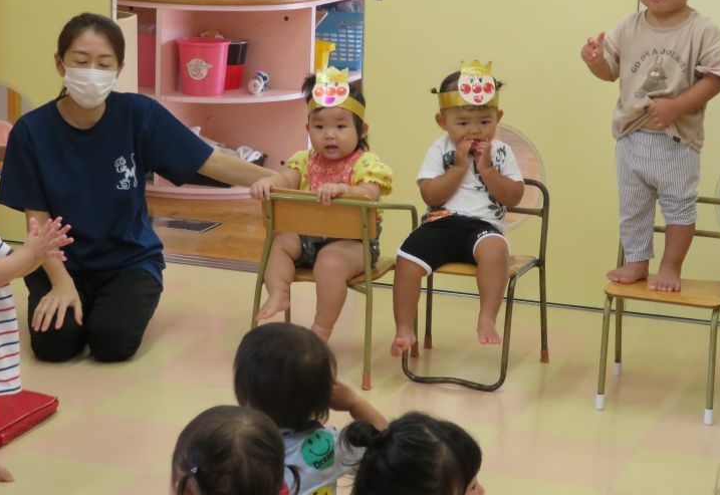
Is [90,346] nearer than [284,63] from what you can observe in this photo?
Yes

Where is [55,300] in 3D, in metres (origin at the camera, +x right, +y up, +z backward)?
(-0.81, -0.14, -3.58)

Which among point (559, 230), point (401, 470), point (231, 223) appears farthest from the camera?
point (231, 223)

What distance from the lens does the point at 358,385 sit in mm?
4163

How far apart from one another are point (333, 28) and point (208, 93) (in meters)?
1.45

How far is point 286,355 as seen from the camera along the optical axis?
2.39m

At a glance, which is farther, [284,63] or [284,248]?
[284,63]

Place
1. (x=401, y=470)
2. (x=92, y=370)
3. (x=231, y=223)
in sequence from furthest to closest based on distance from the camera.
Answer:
(x=231, y=223) → (x=92, y=370) → (x=401, y=470)

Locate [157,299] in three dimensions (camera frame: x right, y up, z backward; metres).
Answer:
(-0.68, -0.18, -4.52)

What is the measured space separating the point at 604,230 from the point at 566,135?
14.8 inches

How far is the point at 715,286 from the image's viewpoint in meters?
4.11

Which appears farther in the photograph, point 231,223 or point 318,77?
point 231,223

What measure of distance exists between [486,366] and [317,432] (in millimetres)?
1989

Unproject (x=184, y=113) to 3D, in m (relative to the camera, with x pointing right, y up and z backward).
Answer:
(-0.90, 0.68, -6.86)

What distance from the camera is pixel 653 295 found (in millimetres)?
3949

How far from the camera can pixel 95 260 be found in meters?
4.49

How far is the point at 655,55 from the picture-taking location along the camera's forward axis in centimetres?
413

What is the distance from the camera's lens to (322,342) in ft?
8.11

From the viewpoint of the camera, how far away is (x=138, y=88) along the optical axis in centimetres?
671

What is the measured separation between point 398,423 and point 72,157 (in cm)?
254

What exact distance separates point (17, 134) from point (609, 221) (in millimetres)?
2110

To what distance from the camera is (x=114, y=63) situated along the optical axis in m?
4.18

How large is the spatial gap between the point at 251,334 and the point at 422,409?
150 centimetres
